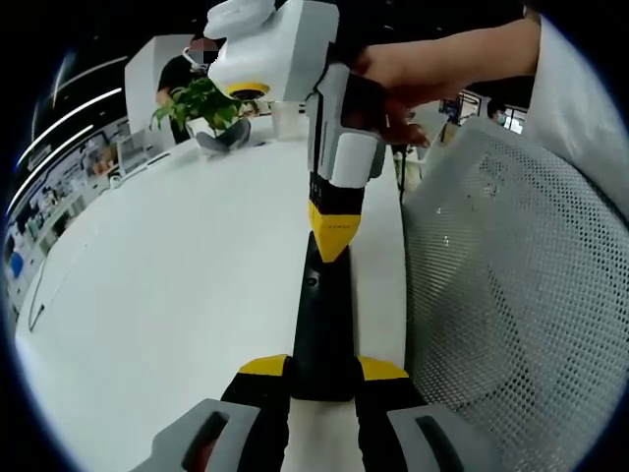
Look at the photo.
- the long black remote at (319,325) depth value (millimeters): 132
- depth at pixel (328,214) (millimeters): 124
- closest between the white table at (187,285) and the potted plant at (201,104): white table
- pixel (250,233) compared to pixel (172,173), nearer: pixel (250,233)
